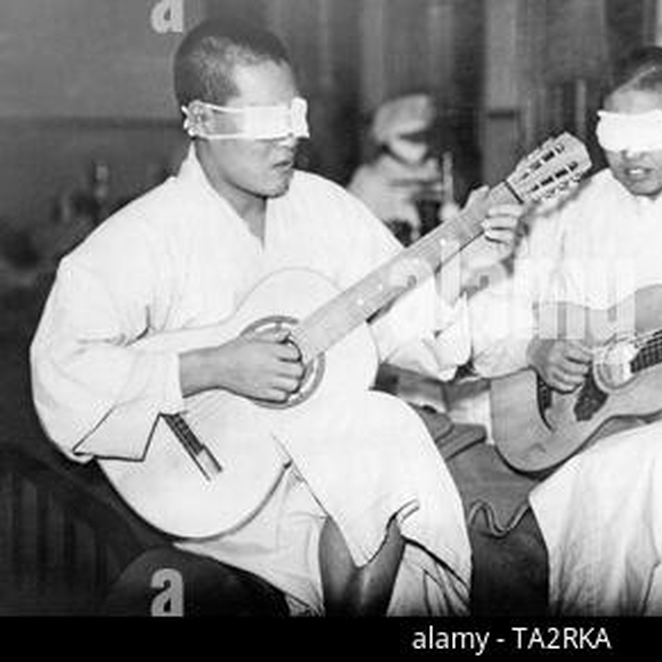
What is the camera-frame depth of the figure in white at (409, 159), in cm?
311.5
